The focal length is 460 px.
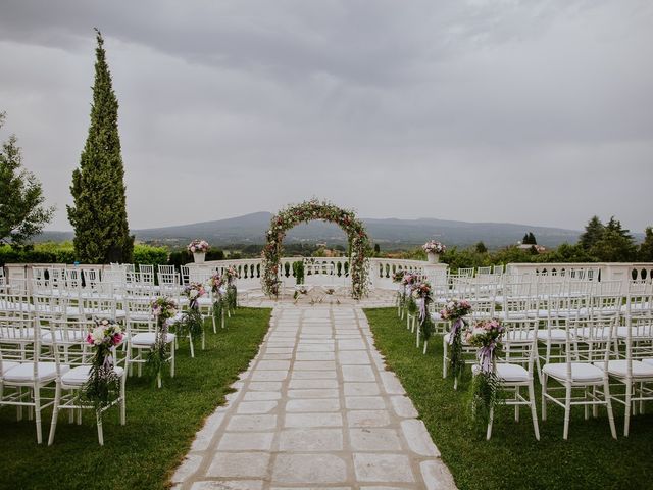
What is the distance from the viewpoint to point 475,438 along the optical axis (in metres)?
3.80

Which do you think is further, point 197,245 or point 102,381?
point 197,245

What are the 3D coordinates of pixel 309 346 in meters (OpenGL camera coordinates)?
(-0.27, -1.63, -7.32)

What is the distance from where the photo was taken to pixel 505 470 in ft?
10.7

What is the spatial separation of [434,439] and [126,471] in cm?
238

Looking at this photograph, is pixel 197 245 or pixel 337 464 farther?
pixel 197 245

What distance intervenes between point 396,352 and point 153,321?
3.54 metres

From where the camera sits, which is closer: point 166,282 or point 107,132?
point 166,282

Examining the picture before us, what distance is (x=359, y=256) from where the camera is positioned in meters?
13.2

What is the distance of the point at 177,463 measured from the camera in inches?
132

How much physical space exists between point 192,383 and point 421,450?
294cm

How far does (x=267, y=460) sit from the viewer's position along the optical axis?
340 cm

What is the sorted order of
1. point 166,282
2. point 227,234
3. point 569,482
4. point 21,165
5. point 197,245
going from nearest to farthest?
point 569,482, point 166,282, point 197,245, point 21,165, point 227,234

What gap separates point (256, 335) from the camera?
26.6ft

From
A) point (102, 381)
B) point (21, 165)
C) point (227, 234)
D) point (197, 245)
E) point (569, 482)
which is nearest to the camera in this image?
point (569, 482)

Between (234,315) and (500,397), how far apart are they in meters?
7.37

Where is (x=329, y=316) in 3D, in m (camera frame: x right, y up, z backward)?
(0.06, -1.60, -10.15)

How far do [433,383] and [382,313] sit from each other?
5235 mm

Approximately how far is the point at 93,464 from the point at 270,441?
51.7 inches

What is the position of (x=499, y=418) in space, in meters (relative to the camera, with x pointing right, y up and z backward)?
(1.62, -1.62, -4.27)

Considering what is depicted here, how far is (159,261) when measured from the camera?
1606cm

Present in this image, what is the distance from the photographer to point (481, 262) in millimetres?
15352

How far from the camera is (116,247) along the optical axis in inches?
577
